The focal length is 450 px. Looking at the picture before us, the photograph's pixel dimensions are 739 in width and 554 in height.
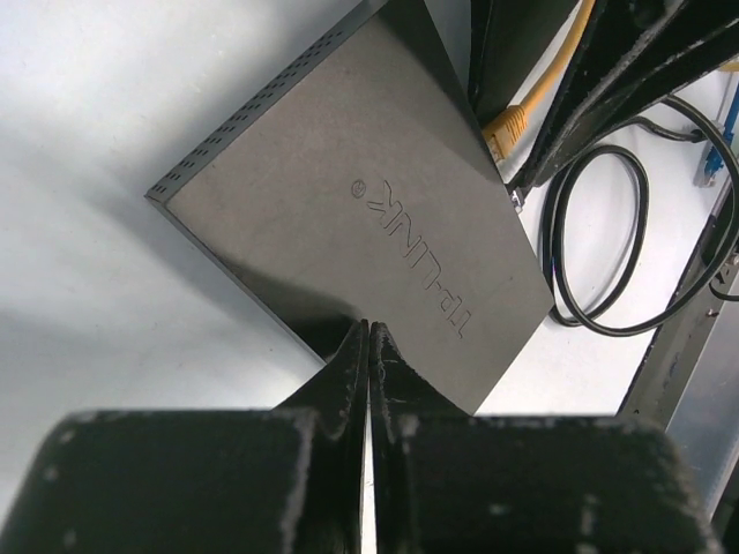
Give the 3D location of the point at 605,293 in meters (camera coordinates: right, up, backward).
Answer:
(0.162, -0.009, -0.314)

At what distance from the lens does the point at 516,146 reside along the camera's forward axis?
0.212 meters

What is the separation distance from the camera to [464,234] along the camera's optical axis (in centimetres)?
17.4

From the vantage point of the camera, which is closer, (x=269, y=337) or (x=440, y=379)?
(x=269, y=337)

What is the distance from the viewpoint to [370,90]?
13.5 centimetres

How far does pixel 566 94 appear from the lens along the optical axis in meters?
0.141

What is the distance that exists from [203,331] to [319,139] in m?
0.073

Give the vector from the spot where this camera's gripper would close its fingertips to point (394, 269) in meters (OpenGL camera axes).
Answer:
(0.009, 0.022, -0.009)

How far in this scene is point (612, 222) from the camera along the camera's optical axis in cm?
29.3

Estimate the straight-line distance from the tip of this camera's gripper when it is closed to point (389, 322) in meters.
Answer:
0.017

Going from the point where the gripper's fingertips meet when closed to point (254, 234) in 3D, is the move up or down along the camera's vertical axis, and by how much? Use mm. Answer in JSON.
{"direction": "up", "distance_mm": 30}

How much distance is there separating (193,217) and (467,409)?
0.485 feet

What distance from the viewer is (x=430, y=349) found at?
18.1 centimetres

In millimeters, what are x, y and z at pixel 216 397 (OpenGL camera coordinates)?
(-55, -41, -157)

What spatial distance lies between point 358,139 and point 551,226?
0.149m

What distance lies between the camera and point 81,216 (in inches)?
4.72

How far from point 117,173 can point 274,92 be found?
4.9 cm

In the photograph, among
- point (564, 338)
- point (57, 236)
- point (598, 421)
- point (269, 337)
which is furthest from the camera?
point (564, 338)

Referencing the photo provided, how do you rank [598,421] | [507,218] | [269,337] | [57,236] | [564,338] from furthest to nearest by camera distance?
[564,338] > [507,218] > [269,337] > [57,236] > [598,421]

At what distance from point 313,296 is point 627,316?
0.979 feet

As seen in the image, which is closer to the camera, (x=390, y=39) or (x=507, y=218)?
(x=390, y=39)

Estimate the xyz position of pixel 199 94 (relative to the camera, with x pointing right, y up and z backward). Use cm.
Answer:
(-5.0, 5.4, -13.0)

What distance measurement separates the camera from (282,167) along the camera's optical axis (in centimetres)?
12.5

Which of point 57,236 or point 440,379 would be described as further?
point 440,379

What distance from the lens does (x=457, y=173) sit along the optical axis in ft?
0.538

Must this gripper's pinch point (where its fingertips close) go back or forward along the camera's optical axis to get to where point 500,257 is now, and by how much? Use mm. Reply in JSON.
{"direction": "forward", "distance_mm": 41}

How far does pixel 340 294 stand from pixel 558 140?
0.306 feet
